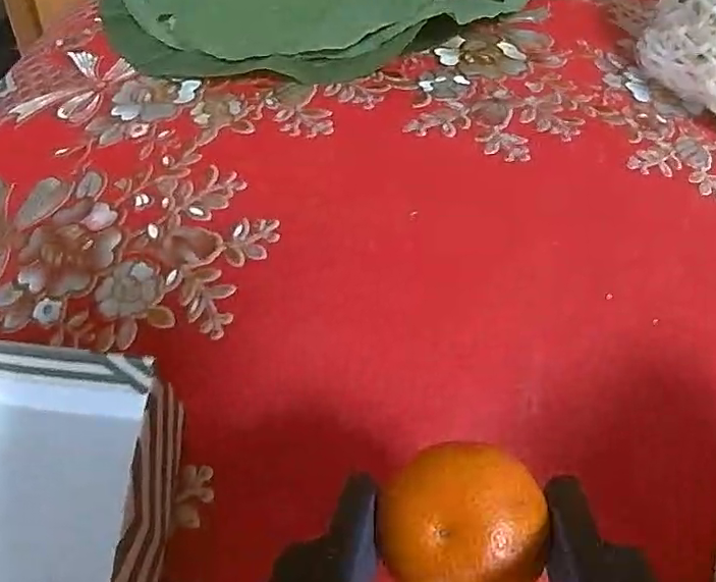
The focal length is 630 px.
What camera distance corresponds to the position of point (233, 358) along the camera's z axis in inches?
8.48

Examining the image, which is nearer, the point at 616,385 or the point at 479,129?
the point at 616,385

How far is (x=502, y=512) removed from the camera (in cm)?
10.0

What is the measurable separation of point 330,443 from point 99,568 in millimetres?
86

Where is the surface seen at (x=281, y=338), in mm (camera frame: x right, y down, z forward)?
(-27, 16, 220)

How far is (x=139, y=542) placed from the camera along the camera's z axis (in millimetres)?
150

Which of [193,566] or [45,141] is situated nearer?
[193,566]

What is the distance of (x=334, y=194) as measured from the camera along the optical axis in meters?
0.260

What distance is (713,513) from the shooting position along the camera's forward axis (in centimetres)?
17.9

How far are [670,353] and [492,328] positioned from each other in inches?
2.77

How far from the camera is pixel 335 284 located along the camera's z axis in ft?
0.765

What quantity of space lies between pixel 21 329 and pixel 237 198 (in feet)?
0.341

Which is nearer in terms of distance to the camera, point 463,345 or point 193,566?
point 193,566

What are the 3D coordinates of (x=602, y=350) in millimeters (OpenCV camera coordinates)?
(89, 21, 217)

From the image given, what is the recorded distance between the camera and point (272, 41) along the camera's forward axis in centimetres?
30.8

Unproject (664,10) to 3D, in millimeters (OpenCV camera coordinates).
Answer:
(165, -163, 299)

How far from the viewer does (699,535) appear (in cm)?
17.5

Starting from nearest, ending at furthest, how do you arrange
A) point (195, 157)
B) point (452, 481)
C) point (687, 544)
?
point (452, 481) < point (687, 544) < point (195, 157)

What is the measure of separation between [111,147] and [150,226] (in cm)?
6.2

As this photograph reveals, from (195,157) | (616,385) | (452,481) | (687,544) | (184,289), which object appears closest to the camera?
(452,481)

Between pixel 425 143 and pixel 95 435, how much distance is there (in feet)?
0.606

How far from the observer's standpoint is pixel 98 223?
9.93 inches
